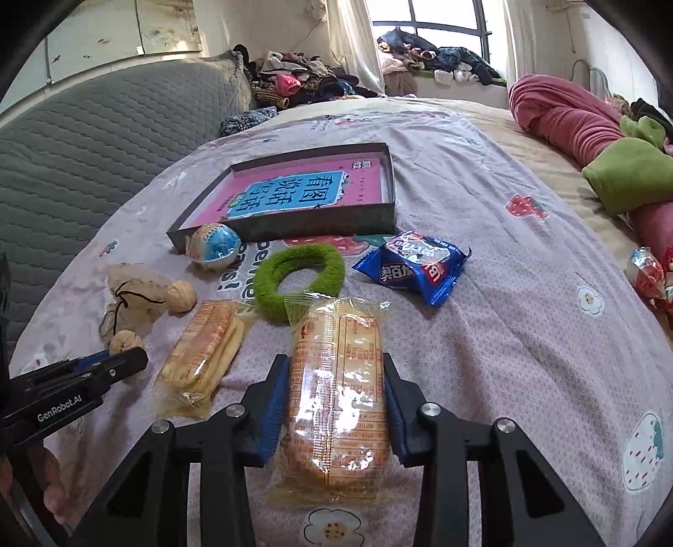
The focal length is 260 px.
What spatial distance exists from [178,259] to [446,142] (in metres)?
0.529

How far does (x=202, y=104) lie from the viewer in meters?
0.886

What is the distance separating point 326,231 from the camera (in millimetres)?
267

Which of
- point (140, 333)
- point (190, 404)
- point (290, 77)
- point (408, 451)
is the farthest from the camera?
point (290, 77)

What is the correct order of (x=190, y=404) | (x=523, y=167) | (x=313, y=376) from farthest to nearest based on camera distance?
(x=523, y=167) → (x=190, y=404) → (x=313, y=376)

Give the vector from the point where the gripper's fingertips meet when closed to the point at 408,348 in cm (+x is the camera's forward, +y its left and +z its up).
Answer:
(2.6, -4.6, 0.3)

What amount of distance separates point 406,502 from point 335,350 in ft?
0.290

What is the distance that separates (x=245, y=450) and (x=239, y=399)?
0.092 metres

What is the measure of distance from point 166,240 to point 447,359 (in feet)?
1.343

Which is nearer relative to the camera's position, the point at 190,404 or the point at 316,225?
the point at 190,404

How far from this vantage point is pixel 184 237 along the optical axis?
0.296m

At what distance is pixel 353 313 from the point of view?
0.384ft

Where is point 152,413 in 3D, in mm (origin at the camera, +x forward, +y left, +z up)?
(139, 132, -87)

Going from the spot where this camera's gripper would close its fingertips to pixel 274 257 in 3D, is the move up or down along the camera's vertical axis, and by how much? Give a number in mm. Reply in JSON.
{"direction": "up", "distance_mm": 68}

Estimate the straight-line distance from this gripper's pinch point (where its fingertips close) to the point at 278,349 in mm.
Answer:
54

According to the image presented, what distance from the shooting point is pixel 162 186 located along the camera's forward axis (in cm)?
54.8

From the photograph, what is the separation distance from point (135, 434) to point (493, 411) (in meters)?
0.239

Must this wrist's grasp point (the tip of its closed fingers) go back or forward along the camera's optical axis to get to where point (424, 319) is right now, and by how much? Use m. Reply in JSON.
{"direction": "forward", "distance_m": 0.038}

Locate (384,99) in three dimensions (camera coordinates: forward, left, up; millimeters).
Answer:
(1121, -279, 1087)

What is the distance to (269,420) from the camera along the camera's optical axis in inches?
2.91

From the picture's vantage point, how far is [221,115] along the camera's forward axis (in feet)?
3.353

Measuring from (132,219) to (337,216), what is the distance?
0.505 meters

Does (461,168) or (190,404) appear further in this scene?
(461,168)

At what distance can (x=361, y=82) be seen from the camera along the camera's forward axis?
5.565 ft

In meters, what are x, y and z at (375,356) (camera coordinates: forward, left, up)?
(0.103, -0.017, -0.025)

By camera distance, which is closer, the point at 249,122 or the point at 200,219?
the point at 200,219

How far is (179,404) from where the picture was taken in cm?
13.1
